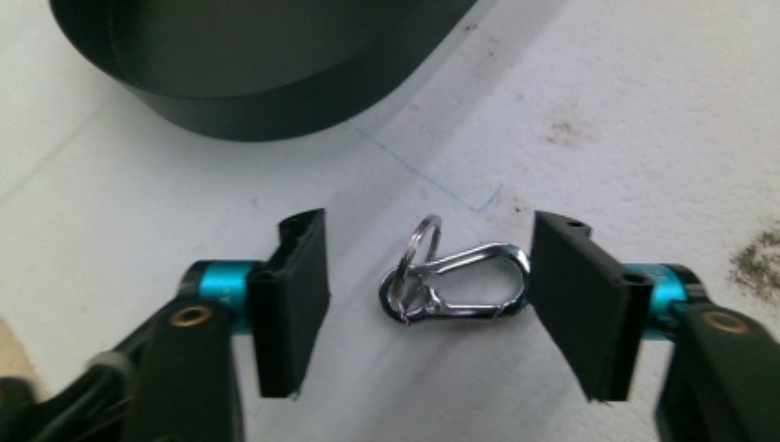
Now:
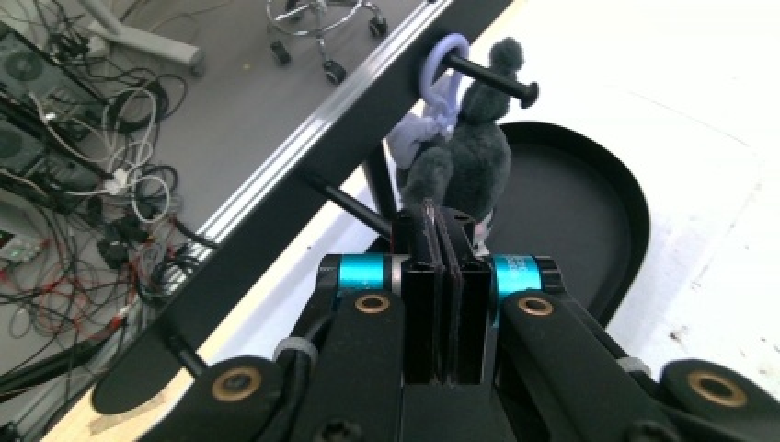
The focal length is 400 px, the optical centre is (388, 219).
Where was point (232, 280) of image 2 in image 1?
moved
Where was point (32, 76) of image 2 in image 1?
out of view
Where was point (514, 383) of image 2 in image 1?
on the gripper
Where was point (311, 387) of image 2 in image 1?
on the gripper
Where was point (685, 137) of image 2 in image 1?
out of view
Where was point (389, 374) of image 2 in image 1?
on the gripper
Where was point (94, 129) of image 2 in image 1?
out of view
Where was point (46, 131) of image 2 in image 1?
out of view
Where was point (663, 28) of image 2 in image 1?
out of view
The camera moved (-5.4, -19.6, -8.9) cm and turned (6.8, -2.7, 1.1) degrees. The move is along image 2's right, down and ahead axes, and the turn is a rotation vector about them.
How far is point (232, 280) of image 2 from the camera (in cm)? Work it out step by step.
Match in image 1: it moved, so can't triangulate
Depth ≈ 12.6 cm
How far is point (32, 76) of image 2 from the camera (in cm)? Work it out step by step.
Match in image 1: out of view, so can't triangulate
Depth ≈ 112.5 cm
